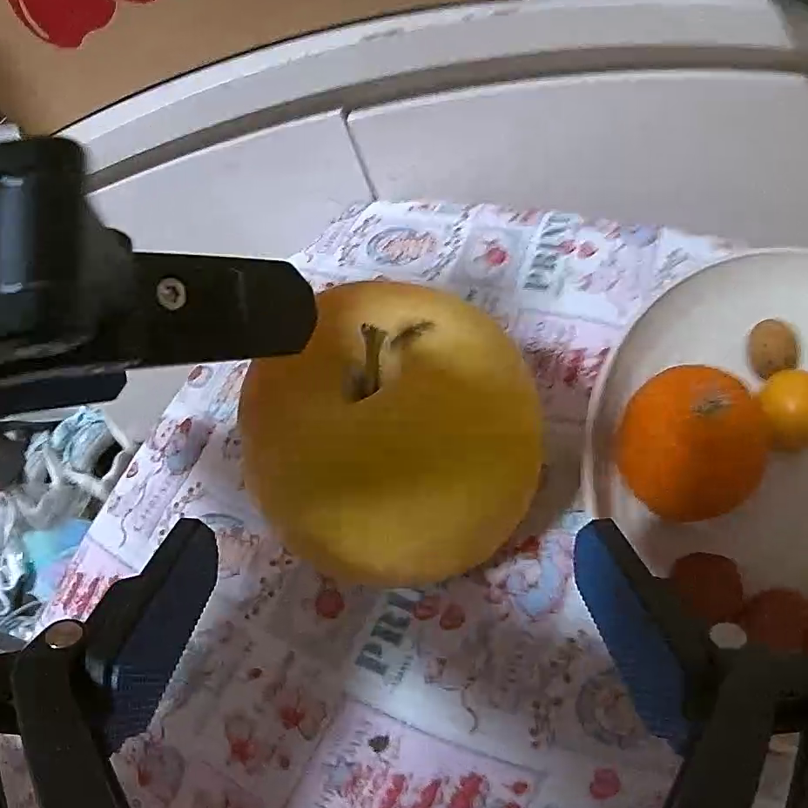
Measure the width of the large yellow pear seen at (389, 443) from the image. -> 8.2cm
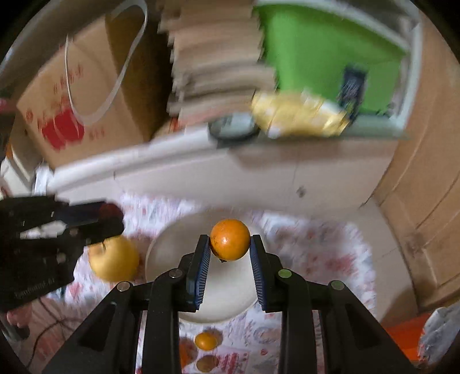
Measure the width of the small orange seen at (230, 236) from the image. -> 2.6cm
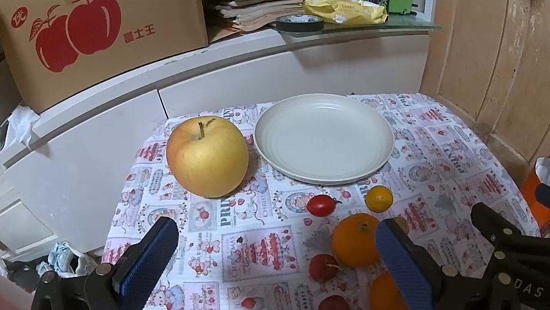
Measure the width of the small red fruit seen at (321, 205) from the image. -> 2.8cm
